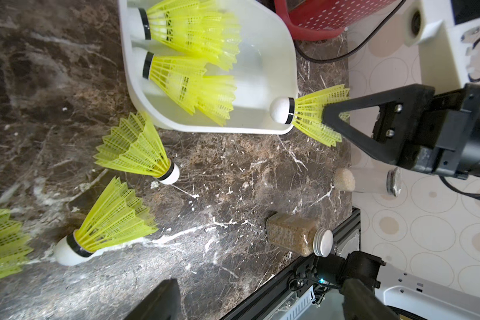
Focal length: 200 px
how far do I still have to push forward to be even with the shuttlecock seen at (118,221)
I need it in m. Close to 0.079 m.
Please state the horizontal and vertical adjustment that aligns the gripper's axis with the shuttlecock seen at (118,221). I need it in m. You'd move 0.127 m left and 0.026 m down.
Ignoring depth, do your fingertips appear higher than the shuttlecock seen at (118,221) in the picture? No.
